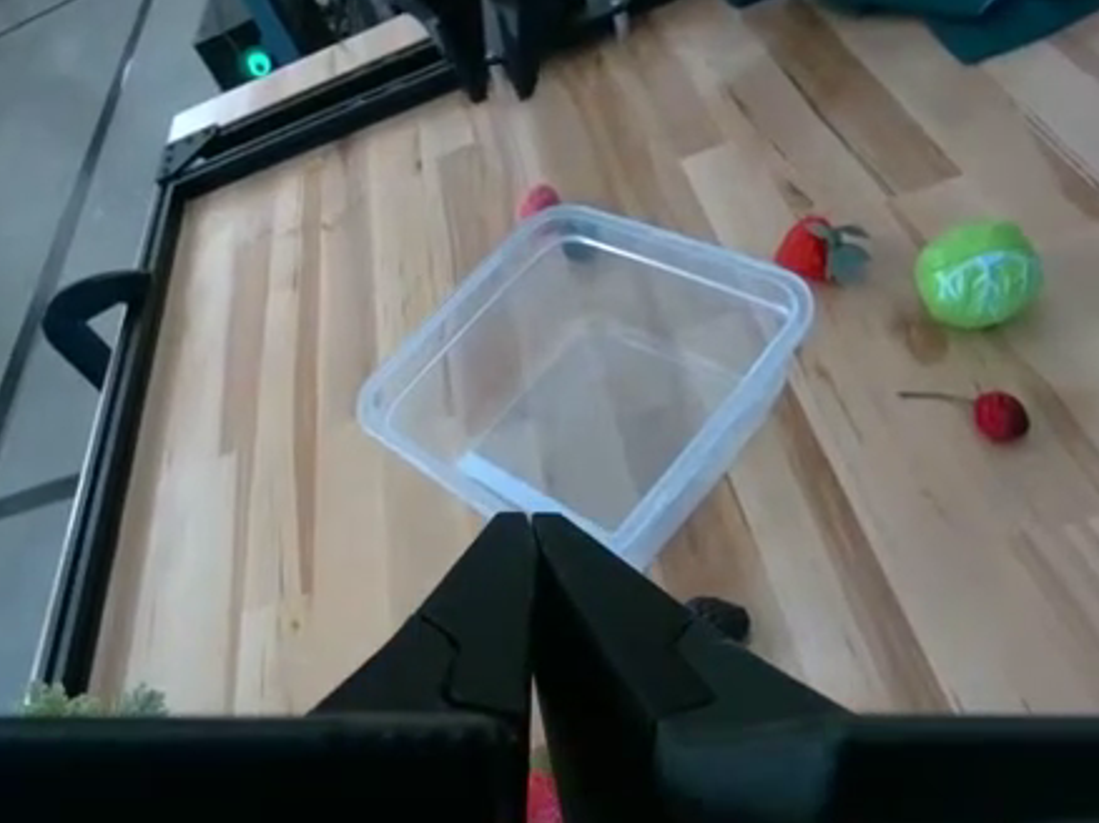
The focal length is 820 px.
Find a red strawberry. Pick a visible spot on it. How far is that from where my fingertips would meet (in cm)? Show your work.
Where the fingertips would meet: at (543, 556), depth ~ 11.0 cm
Red strawberry: at (816, 252), depth ~ 42.1 cm
Forward = object depth - fingertip depth = 42.1 - 11.0 = 31.1 cm
Right of the fingertips ~ 17.1 cm
Down from the fingertips ~ -10.4 cm
Distance = sqrt(forward**2 + right**2 + down**2) = sqrt(31.1**2 + 17.1**2 + (-10.4)**2) = 37.0 cm
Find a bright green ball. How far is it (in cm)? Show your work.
Pixel: (977, 272)
Edges: (956, 230), (1001, 320)
Size in the image = sqrt((1001 - 956)**2 + (320 - 230)**2) = 101 px
True size ~ 4.5 cm
Distance = focal length * true size / size in the image = 820 * 4.5 / 101 = 36.5 cm
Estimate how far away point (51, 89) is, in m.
3.669
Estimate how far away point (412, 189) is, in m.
0.623
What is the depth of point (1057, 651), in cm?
29.2
